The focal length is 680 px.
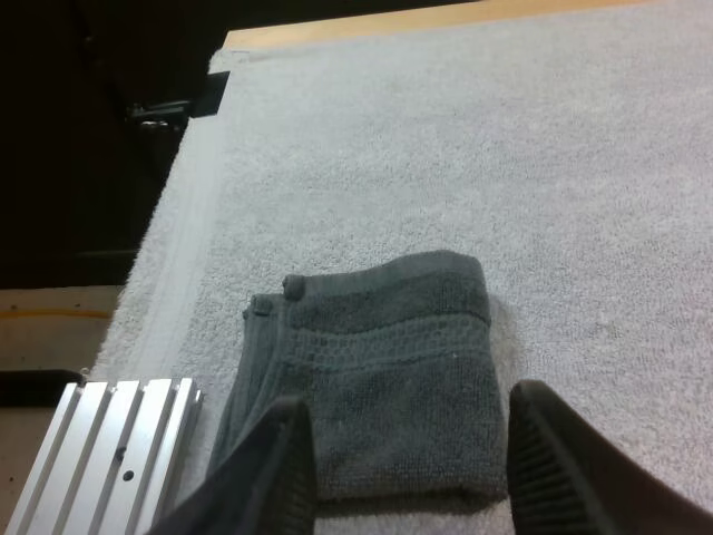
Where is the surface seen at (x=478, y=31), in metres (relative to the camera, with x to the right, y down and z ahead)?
(0.099, -0.232, 0.641)

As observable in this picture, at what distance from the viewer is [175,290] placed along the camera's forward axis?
0.453 meters

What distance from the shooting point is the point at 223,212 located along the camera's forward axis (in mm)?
506

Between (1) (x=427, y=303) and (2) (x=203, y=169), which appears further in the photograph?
(2) (x=203, y=169)

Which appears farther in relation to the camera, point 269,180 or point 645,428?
point 269,180

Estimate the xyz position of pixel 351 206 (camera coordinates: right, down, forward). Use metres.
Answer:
(-0.015, -0.052, 0.488)

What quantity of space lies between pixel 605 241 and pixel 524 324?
8.6cm

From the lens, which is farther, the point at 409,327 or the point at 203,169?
the point at 203,169

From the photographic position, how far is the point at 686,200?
44.2 cm

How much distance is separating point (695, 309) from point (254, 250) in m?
0.279

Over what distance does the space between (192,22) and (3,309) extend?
0.859m

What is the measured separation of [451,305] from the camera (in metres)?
0.377

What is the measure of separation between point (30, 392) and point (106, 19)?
0.705m

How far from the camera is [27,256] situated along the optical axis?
1307 millimetres

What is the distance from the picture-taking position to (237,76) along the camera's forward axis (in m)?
0.652

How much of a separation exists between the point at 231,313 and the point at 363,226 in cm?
11.0

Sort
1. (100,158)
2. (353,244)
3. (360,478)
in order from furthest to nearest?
(100,158), (353,244), (360,478)

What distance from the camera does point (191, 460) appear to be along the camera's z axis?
0.358 m

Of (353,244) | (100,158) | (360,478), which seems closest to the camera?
(360,478)

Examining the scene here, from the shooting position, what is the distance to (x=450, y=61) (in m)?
0.614

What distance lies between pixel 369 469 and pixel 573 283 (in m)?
0.170

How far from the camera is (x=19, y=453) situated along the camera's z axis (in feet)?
3.787

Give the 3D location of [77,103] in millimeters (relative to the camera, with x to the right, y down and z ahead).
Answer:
(-426, -255, 987)
